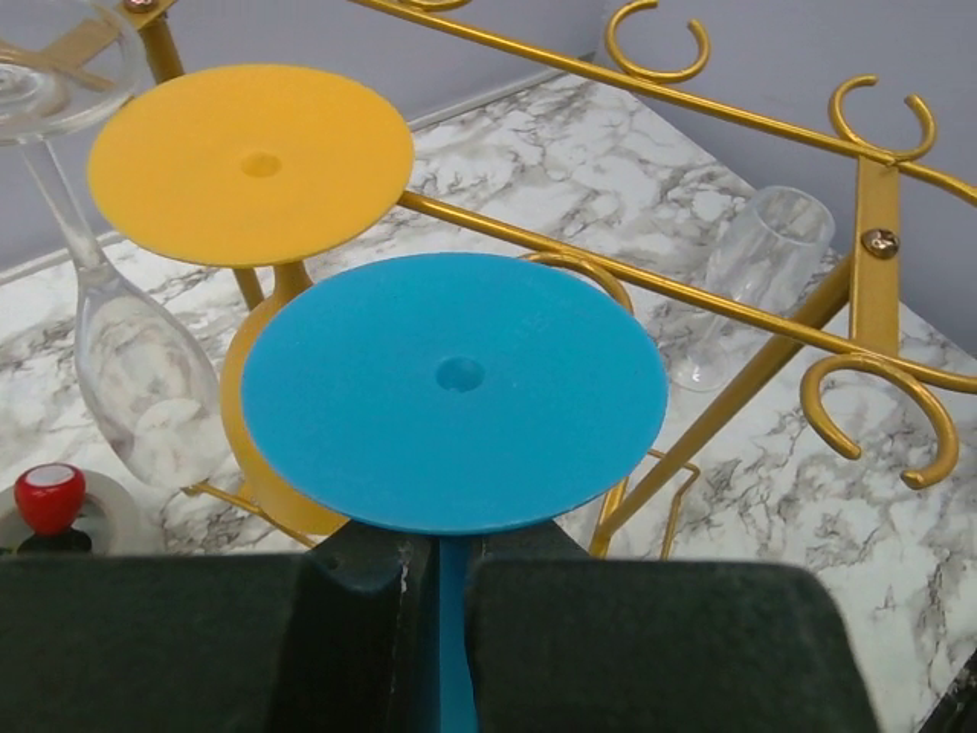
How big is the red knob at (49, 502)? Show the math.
True span ≈ 4.4 cm
Edges: (49, 464), (49, 535)
Apparent span = 535 - 464 = 71 px
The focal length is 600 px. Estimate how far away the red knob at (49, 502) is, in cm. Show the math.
Depth = focal length × true span / apparent span = 600 × 4.4 / 71 = 37.2 cm
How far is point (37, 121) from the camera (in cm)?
14.5
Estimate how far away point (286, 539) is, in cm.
42.5
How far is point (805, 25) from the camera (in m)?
0.605
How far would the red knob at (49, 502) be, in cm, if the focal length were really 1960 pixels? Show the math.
Depth = focal length × true span / apparent span = 1960 × 4.4 / 71 = 121.5 cm
